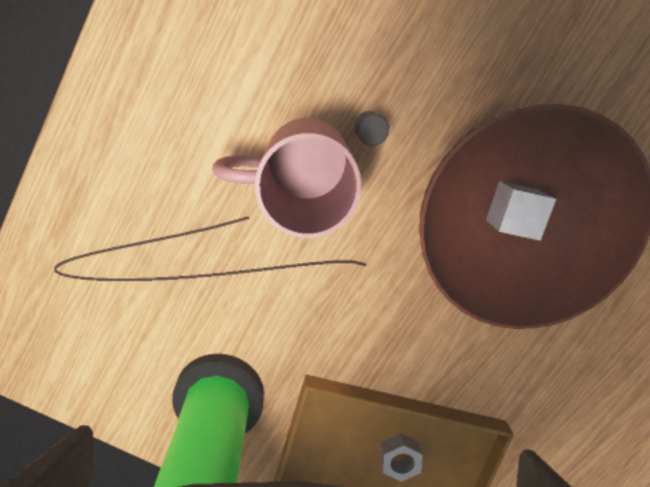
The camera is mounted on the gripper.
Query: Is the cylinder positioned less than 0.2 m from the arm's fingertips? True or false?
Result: false
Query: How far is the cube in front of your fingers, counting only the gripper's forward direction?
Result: about 0.363 m
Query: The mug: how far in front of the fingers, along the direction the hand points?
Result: about 0.390 m
